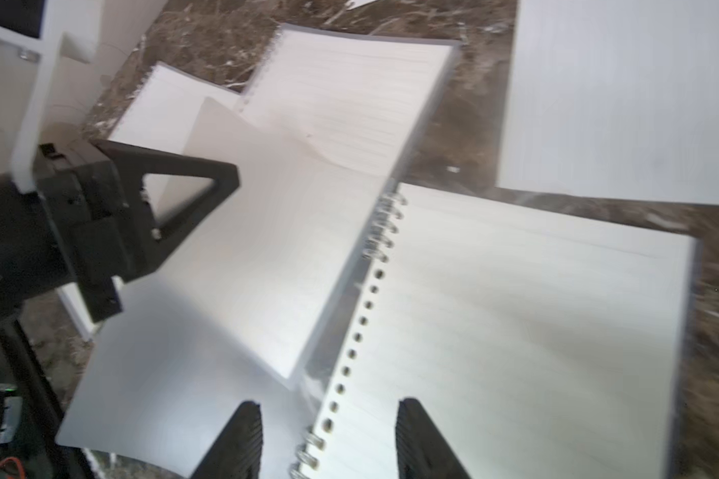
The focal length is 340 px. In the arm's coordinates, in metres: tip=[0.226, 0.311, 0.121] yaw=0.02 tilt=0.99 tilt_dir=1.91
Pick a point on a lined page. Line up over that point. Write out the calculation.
Lined page: at (521, 312)
Going straight down, the gripper lands at: (415, 411)
Gap right in the image ~ 0.060 m
Gap up in the image ~ 0.044 m
Image right, in the arm's axes = (cos(yaw), sin(yaw)) = (cos(0.02), sin(0.02)) = (1.000, 0.020)
Image up, in the arm's axes = (-sin(yaw), cos(yaw)) = (-0.020, 1.000)
Move = gap right * image right + gap up * image up = 0.060 * (1.000, 0.020) + 0.044 * (-0.020, 1.000) = (0.059, 0.045) m
Target = tip + move = (0.226, 0.311) + (0.059, 0.045) = (0.285, 0.356) m
Distance to move = sqrt(0.059**2 + 0.045**2) = 0.074 m
Lined up to begin with (within 0.02 m)? 0.074 >= 0.02, so no
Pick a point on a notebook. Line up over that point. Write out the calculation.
Notebook: at (663, 98)
Going straight down, the gripper lands at: (415, 411)
Gap right in the image ~ 0.154 m
Gap up in the image ~ 0.148 m
Image right, in the arm's axes = (cos(yaw), sin(yaw)) = (cos(0.02), sin(0.02)) = (1.000, 0.020)
Image up, in the arm's axes = (-sin(yaw), cos(yaw)) = (-0.020, 1.000)
Move = gap right * image right + gap up * image up = 0.154 * (1.000, 0.020) + 0.148 * (-0.020, 1.000) = (0.151, 0.151) m
Target = tip + move = (0.226, 0.311) + (0.151, 0.151) = (0.377, 0.462) m
Distance to move = sqrt(0.151**2 + 0.151**2) = 0.214 m
Lined up to begin with (within 0.02 m)? 0.214 >= 0.02, so no
